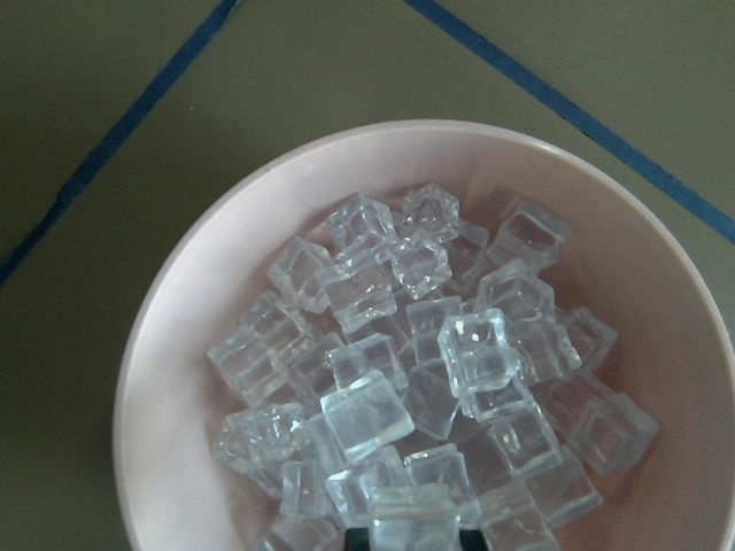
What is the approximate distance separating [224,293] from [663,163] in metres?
0.232

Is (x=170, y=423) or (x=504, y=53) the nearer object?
(x=170, y=423)

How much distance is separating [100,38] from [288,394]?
0.214 metres

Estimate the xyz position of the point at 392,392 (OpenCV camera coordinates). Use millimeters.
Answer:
(8, 40, 181)

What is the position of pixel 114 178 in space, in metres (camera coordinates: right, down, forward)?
(-0.131, -0.049, 0.273)

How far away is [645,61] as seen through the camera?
0.283 m

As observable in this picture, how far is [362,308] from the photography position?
21.2 cm

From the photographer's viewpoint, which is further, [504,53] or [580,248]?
[504,53]

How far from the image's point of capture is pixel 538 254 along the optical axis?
0.212 m

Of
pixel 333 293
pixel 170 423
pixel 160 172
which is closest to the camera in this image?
pixel 170 423

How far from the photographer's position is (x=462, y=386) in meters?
0.185

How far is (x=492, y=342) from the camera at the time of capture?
186 mm

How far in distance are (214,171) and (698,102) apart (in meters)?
0.259

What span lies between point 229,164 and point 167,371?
125 mm

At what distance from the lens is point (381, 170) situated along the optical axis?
0.202 m

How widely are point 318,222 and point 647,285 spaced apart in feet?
0.420

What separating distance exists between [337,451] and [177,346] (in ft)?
0.225

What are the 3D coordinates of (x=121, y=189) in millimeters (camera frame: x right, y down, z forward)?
(-127, -43, 272)

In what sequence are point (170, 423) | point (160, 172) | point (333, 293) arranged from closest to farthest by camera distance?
point (170, 423), point (333, 293), point (160, 172)

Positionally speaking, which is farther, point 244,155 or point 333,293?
point 244,155

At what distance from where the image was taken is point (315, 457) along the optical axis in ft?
0.673

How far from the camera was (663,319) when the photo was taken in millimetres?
192

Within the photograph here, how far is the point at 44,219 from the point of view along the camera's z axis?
27.0cm
